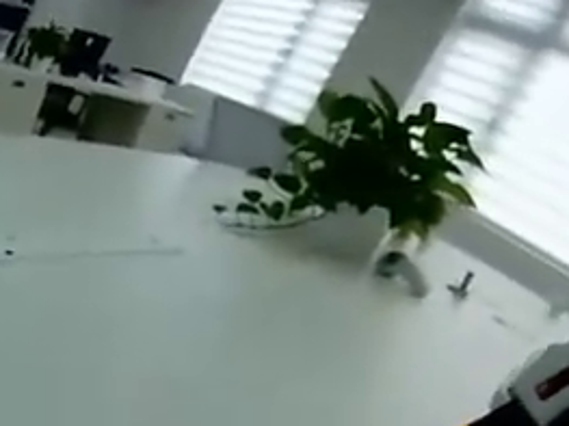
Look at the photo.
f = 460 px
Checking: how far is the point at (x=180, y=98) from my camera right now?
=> 425.8 centimeters
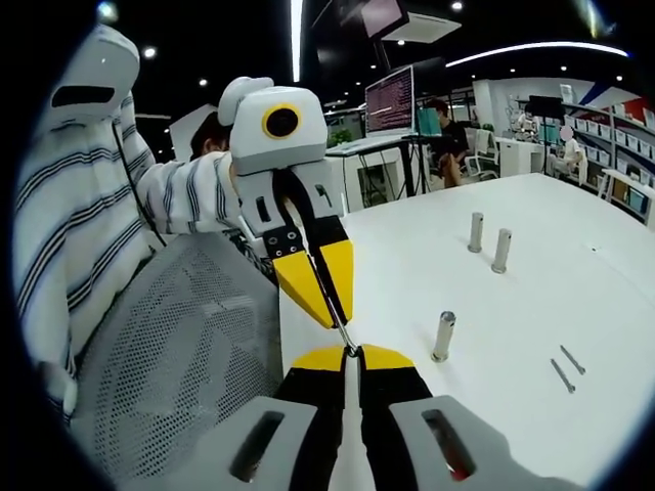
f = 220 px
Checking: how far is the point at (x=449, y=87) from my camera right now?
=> 122.5 centimeters
